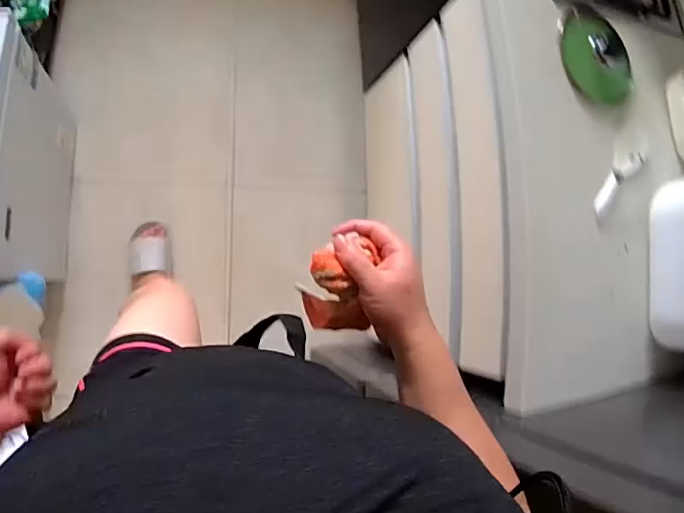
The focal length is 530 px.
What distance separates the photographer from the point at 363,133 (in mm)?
1382

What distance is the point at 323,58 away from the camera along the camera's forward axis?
1.417 metres

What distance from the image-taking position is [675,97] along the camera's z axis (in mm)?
751

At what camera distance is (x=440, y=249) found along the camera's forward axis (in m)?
0.966

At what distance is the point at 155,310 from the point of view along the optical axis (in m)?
0.723

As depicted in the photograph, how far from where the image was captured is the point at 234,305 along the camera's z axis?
1362mm

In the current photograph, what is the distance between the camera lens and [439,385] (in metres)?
0.447

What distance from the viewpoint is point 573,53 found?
71.8 centimetres

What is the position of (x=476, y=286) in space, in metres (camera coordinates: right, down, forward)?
(0.219, 0.052, 0.837)

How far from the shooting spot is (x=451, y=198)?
2.999 feet
